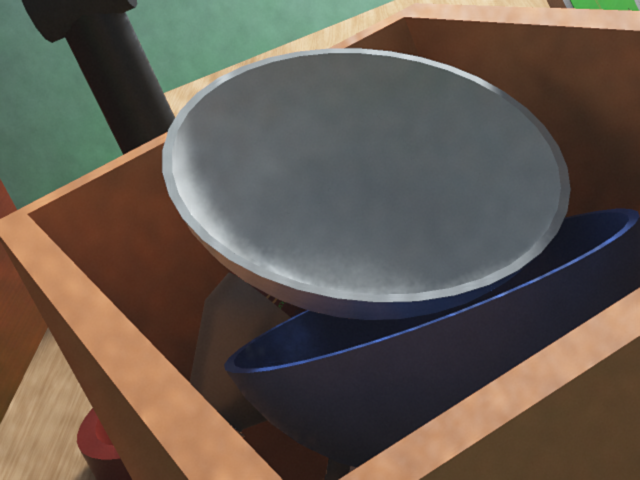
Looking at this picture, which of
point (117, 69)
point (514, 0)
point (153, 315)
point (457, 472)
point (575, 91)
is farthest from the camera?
point (514, 0)

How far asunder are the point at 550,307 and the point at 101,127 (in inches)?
122.49

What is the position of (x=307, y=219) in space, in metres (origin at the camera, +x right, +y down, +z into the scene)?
(-0.004, -0.007, 0.396)

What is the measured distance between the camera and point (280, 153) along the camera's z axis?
0.413 meters

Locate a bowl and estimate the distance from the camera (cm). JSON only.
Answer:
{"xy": [365, 181], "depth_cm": 41.3}

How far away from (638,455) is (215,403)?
0.231 metres

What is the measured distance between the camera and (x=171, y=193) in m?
0.354

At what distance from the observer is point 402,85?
1.379 ft

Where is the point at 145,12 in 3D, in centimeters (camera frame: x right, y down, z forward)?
(-45.9, -59.9, 309.9)

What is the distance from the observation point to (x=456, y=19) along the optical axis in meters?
0.452

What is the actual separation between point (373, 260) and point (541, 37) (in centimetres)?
9.8

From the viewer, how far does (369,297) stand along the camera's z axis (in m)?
0.326

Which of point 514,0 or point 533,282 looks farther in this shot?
point 514,0

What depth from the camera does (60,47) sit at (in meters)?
3.223

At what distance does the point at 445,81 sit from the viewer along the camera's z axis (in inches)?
16.35

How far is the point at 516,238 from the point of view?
1.229ft

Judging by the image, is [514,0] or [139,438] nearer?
[139,438]

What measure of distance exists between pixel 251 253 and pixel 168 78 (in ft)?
9.372
